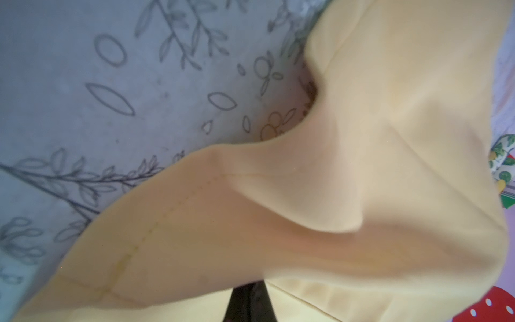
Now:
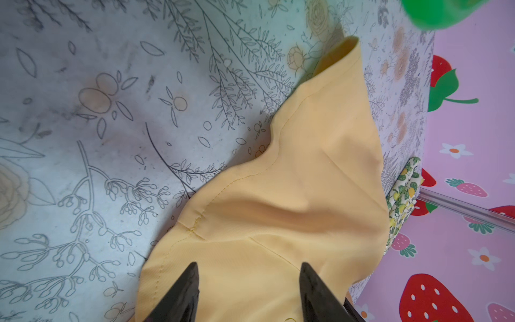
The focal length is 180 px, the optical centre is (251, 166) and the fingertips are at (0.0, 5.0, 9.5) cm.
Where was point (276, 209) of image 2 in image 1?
[303, 229]
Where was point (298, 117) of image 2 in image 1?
[356, 47]
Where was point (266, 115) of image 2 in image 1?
[285, 38]
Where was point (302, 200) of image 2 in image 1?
[352, 212]
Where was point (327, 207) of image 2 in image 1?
[395, 220]
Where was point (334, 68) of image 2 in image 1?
out of view
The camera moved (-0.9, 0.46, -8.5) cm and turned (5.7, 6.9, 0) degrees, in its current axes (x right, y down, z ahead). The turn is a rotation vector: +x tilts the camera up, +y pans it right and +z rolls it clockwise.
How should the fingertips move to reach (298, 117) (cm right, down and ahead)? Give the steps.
Match in image 1: (356, 47)
Lens distortion: small
Without the rotation = (356, 47) rotated by (-5.7, -6.9, 0) degrees = (324, 77)
Parallax in y = 77 − 117 = -40 px
Pixels from centre = 77 − 166 = -89 px
Depth = (focal length × move down − pixels from centre × move ahead) / parallax = (180 × 0.46 − (-89) × (-8.5)) / (-40) = (82.8 − 756.5) / (-40) = -673.7 / (-40) = 16.8 cm
Right of the camera ≈ 4.4 cm
Down from the camera ≈ -4.4 cm
From the fingertips = (right, down, depth) − fingertips = (4.4, -4.4, 16.8) − (0.0, 5.0, 9.5) = (4.4, -9.4, 7.3) cm
If I closed now, would that point be between the fingertips? no
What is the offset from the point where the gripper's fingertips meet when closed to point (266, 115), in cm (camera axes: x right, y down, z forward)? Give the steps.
Match in image 1: (285, 38)
Lens distortion: small
Without the rotation = (285, 38) rotated by (-5.7, -6.9, 0) degrees = (262, 65)
Parallax in y = 65 − 115 = -50 px
Pixels from centre = 65 − 166 = -101 px
Depth = (focal length × move down − pixels from centre × move ahead) / parallax = (180 × 0.46 − (-101) × (-8.5)) / (-50) = (82.8 − 858.5) / (-50) = -775.7 / (-50) = 15.5 cm
Right of the camera ≈ 1.3 cm
Down from the camera ≈ -4.1 cm
From the fingertips = (right, down, depth) − fingertips = (1.3, -4.1, 15.5) − (0.0, 5.0, 9.5) = (1.3, -9.1, 6.0) cm
If I closed now, would that point be between the fingertips? no
